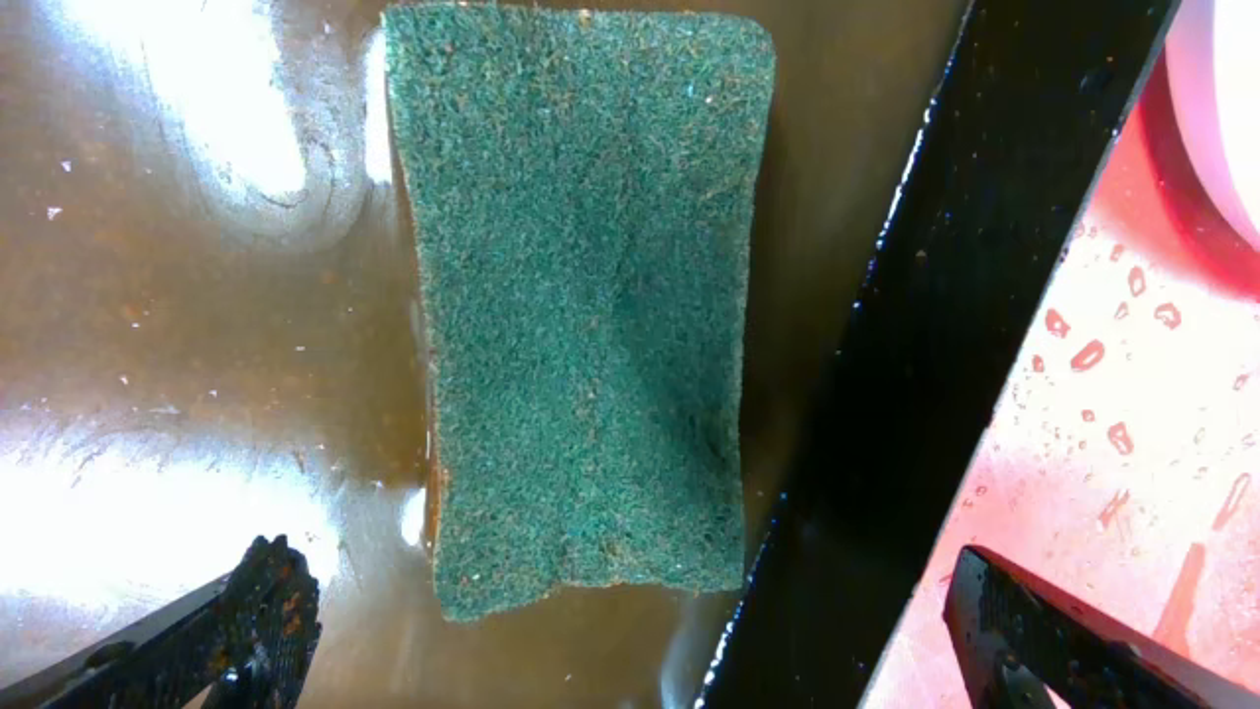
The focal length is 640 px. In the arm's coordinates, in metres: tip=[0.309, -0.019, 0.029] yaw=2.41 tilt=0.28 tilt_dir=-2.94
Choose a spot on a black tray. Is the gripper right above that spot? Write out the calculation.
Black tray: at (945, 337)
Spot straight below the gripper: (596, 487)
Gap right in the image ≈ 0.055 m
Gap up in the image ≈ 0.035 m
Image right, in the arm's axes = (cos(yaw), sin(yaw)) = (cos(2.41), sin(2.41)) = (-0.744, 0.668)
Image up, in the arm's axes = (-sin(yaw), cos(yaw)) = (-0.668, -0.744)
Move = gap right × image right + gap up × image up = 0.055 × (-0.744, 0.668) + 0.035 × (-0.668, -0.744) = (-0.064, 0.011) m
Goal = tip + move = (0.309, -0.019) + (-0.064, 0.011) = (0.245, -0.008) m
Distance to move = √((-0.064)² + 0.011²) = 0.065 m
Lined up (within 0.02 m)? 0.065 ≥ 0.02, so no
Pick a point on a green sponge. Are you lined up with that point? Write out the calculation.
Green sponge: at (581, 296)
Spot straight below the gripper: (596, 487)
Gap right in the image ≈ -0.002 m
Gap up in the image ≈ 0.038 m
Image right, in the arm's axes = (cos(yaw), sin(yaw)) = (cos(2.41), sin(2.41)) = (-0.744, 0.668)
Image up, in the arm's axes = (-sin(yaw), cos(yaw)) = (-0.668, -0.744)
Move = gap right × image right + gap up × image up = -0.002 × (-0.744, 0.668) + 0.038 × (-0.668, -0.744) = (-0.024, -0.030) m
Goal = tip + move = (0.309, -0.019) + (-0.024, -0.030) = (0.285, -0.049) m
Distance to move = √((-0.024)² + (-0.030)²) = 0.038 m
Lined up (within 0.02 m)? 0.038 ≥ 0.02, so no
